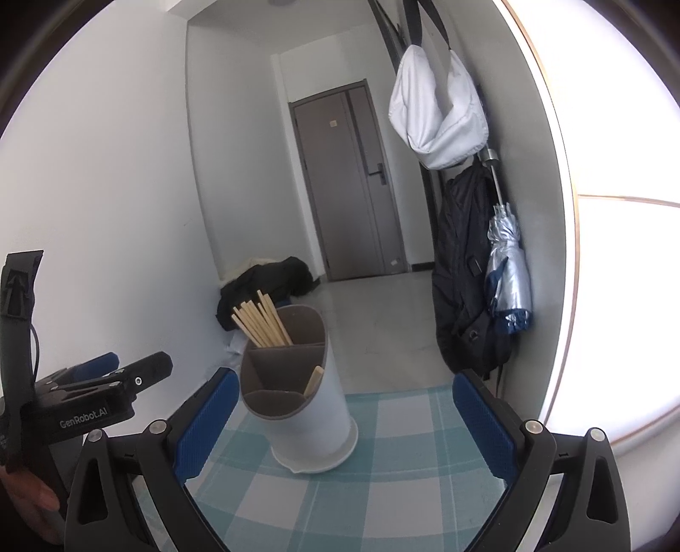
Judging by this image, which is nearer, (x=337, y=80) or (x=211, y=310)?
(x=211, y=310)

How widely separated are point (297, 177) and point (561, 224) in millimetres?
2589

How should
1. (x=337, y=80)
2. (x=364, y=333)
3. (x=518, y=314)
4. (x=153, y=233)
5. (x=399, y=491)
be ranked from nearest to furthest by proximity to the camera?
(x=399, y=491) → (x=518, y=314) → (x=153, y=233) → (x=364, y=333) → (x=337, y=80)

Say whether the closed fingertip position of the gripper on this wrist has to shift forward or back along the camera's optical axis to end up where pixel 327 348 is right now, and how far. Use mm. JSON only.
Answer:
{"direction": "forward", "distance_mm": 130}

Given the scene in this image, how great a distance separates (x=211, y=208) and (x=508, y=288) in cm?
151.1

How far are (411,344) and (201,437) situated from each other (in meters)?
1.301

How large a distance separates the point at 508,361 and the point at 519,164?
1.469 feet

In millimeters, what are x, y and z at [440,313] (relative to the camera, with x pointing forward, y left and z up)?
(528, -196, -41)

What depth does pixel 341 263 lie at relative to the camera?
2.741 metres

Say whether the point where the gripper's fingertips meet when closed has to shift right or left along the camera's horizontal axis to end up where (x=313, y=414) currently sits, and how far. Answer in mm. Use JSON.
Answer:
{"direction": "left", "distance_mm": 34}

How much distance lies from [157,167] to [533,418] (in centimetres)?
163.0

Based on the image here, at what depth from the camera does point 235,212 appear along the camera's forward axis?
1549 mm

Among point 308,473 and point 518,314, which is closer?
point 308,473

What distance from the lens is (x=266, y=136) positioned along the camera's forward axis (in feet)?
6.339

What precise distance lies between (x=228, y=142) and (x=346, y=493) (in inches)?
76.89

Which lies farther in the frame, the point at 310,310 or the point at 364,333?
the point at 364,333

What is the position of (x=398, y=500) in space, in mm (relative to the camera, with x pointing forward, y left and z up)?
(204, -52, -212)

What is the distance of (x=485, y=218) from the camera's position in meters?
0.425

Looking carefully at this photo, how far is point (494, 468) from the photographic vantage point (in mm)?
65

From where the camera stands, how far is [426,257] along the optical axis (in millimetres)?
2488

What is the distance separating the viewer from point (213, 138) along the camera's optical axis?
4.295ft

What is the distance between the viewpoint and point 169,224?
1.025 m

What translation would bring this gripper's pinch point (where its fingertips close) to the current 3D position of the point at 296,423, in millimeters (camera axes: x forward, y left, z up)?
(101, 51, -90)

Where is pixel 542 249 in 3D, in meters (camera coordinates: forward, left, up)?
(0.316, -0.297, 0.068)

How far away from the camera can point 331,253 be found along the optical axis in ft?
8.953

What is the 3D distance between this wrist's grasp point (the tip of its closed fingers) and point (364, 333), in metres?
1.416

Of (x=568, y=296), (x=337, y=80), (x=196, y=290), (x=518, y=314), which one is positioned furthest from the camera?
(x=337, y=80)
